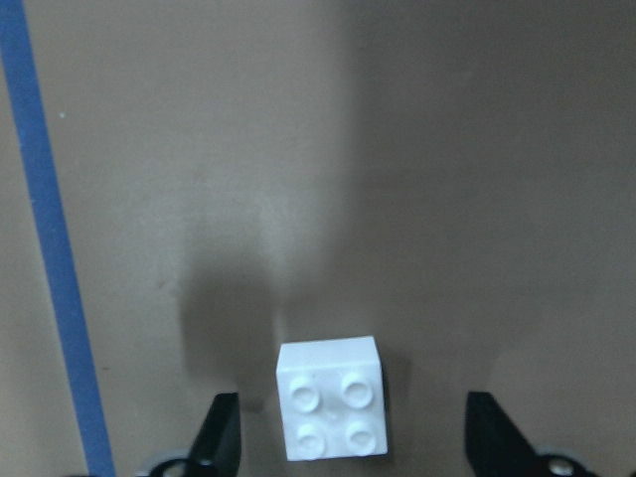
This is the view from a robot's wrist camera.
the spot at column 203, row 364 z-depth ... 16 centimetres
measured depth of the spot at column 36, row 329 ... 16 centimetres
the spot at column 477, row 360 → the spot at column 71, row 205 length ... 15 centimetres
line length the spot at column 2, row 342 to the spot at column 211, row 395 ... 8 centimetres
